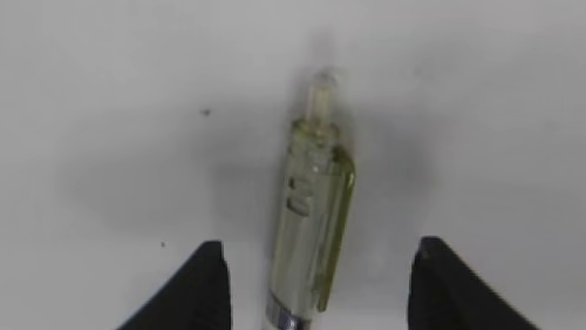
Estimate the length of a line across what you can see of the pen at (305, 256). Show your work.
Actual size ≈ 1.6 cm
Edges: (272, 252), (338, 261)
Apparent size = √((338 - 272)² + (261 - 252)²) = 67 px
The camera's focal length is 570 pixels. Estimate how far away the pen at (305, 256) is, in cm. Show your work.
Depth = focal length · actual size / apparent size = 570 · 1.6 / 67 = 13.6 cm
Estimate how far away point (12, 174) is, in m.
0.139
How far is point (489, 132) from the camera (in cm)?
12.9
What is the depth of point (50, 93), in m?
0.132
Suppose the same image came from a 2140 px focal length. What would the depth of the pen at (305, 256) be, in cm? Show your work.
Depth = focal length · actual size / apparent size = 2140 · 1.6 / 67 = 51.1 cm
